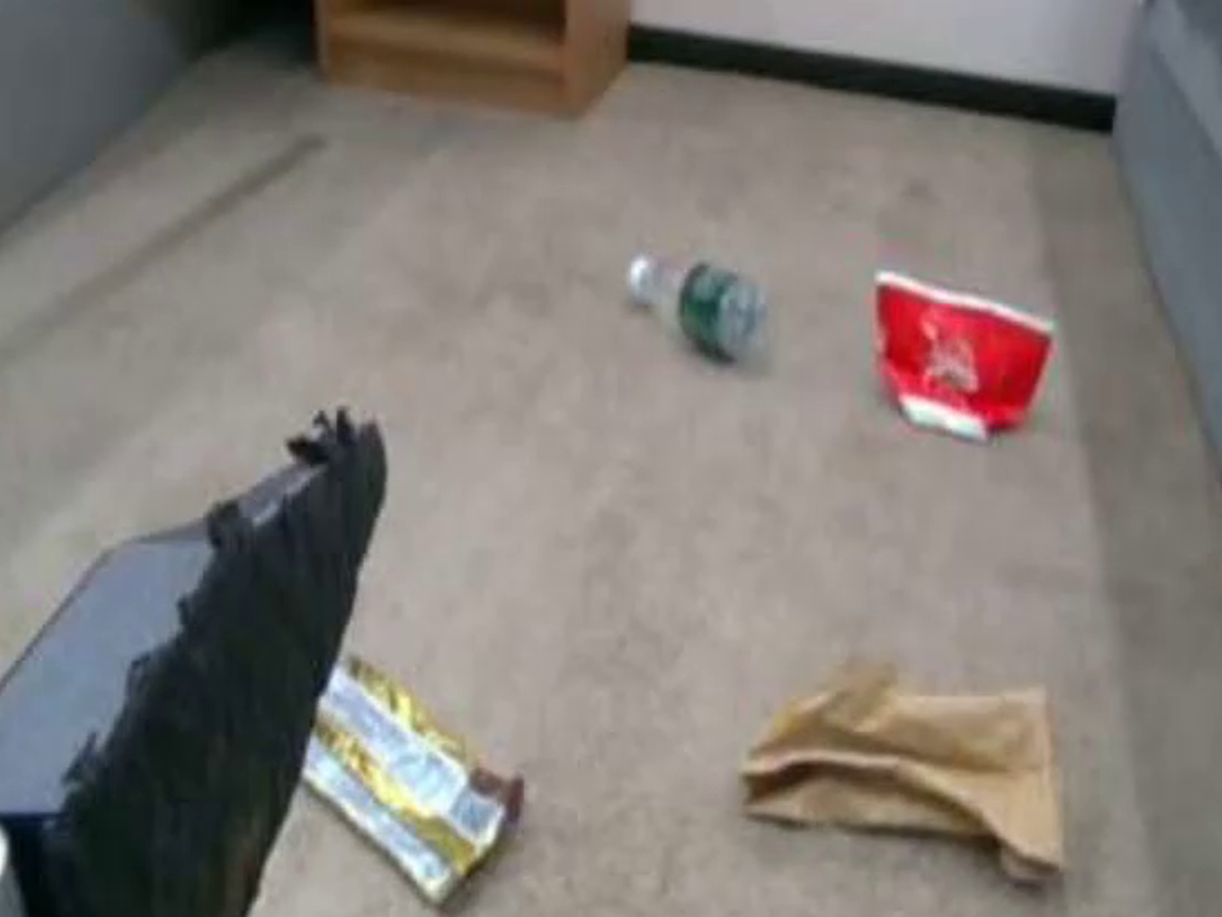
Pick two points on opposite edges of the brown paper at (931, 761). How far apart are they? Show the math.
Real size ~ 16.3 cm
Opposite edges: (772, 723), (1058, 792)
Size in the image = sqrt((1058 - 772)**2 + (792 - 723)**2) = 294 px
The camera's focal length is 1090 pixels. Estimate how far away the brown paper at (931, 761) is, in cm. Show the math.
Depth = focal length * real size / size in the image = 1090 * 16.3 / 294 = 60.4 cm
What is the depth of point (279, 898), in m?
0.563
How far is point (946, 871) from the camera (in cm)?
61.6
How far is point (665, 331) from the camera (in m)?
1.105
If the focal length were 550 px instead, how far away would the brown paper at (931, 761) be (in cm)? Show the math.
Depth = focal length * real size / size in the image = 550 * 16.3 / 294 = 30.5 cm
